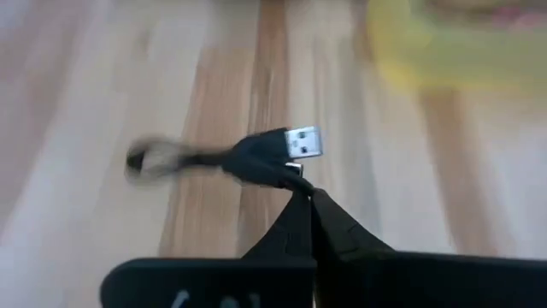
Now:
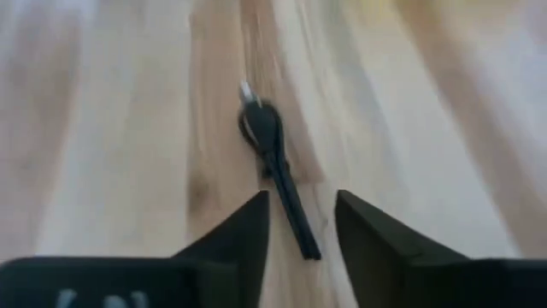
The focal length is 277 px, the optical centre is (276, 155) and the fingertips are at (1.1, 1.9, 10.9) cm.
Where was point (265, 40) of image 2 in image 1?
[273, 111]
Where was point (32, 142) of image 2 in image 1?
out of view
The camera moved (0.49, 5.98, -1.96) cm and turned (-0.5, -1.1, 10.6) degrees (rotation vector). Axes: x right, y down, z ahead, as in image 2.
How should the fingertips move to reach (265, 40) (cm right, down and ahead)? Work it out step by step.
Same point in image 1: (273, 111)
Lens distortion: small
With the camera's turn undone = (273, 111) rotated by (0.5, 1.1, -10.6) degrees = (270, 109)
Shift in y = 109 - 40 = 69 px
Pixels from centre = 109 - 155 = -46 px
Depth = (focal length * move down - pixels from centre * move ahead) / shift = (277 * 5.98 - (-46) * (-1.96)) / 69 = (1656.46 - 90.16) / 69 = 1566.3 / 69 = 22.7 cm
Right of the camera = (x - centre x) * depth / focal length = (265 - 276) * 22.7 / 277 = -0.9 cm
Down from the camera = (y - centre y) * depth / focal length = (40 - 155) * 22.7 / 277 = -9.4 cm
Offset = (right, down, depth) - fingertips = (-0.9, -9.4, 22.7) - (1.1, 1.9, 10.9) = (-2.0, -11.3, 11.8) cm
Would closing now pinch that exact spot? no
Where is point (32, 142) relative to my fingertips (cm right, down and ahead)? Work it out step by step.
Same point in image 1: out of view, so can't triangulate
Estimated depth ≈ 19.6 cm
Right of the camera ≈ -17.5 cm
Down from the camera ≈ -0.9 cm
Offset = (right, down, depth) - fingertips = (-17.5, -0.9, 19.6) - (1.1, 1.9, 10.9) = (-18.6, -2.8, 8.7) cm
Would closing now pinch that exact spot? no
